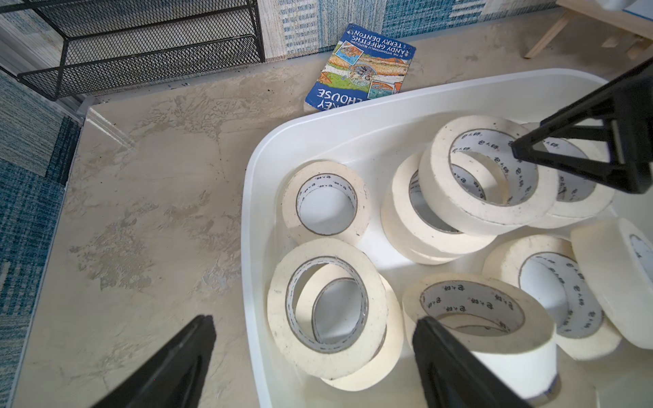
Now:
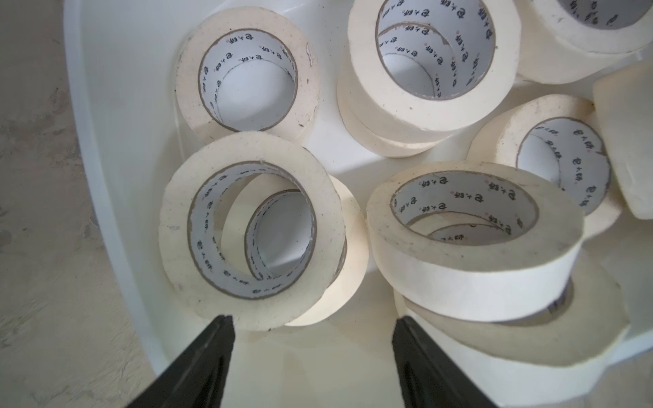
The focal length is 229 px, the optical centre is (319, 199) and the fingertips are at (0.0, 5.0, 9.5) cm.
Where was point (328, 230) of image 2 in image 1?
[376, 310]
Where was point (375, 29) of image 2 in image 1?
[408, 188]
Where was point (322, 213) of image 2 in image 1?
[372, 297]
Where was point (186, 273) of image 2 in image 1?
[281, 324]
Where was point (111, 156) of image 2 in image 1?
[253, 242]
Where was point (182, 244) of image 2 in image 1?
[281, 304]
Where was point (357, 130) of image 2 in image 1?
[395, 242]
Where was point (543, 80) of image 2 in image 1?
[530, 225]
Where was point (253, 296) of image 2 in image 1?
[321, 350]
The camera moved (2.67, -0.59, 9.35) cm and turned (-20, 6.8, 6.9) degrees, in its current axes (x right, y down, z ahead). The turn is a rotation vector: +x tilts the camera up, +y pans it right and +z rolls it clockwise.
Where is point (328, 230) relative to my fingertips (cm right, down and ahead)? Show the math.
Match in image 1: (376, 310)
Lens distortion: small
With the camera's turn undone = (376, 310) rotated by (20, -6.8, -6.9) degrees = (351, 216)
Disparity in x = 351 - 328 = 23 px
Pixels from centre = 351 - 319 = 32 px
Depth = (focal length * move right - pixels from centre * move ahead) / disparity = (229 * 2.67 - 32 * 9.35) / 23 = (611.43 - 299.2) / 23 = 312.23 / 23 = 13.6 cm
Right of the camera = (x - centre x) * depth / focal length = (328 - 319) * 13.6 / 229 = 0.5 cm
Down from the camera = (y - centre y) * depth / focal length = (230 - 199) * 13.6 / 229 = 1.8 cm
From the fingertips = (right, down, depth) - fingertips = (0.5, 1.8, 13.6) - (0.0, 5.0, 9.5) = (0.5, -3.2, 4.1) cm
Between the fingers? no
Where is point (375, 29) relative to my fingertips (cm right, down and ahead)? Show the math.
Match in image 1: (408, 188)
Lens distortion: small, but non-square pixels can throw off triangulation
Depth ≈ 14.9 cm
Right of the camera ≈ 3.7 cm
Down from the camera ≈ -10.4 cm
From the fingertips = (right, down, depth) - fingertips = (3.7, -10.4, 14.9) - (0.0, 5.0, 9.5) = (3.7, -15.4, 5.4) cm
Between the fingers? no
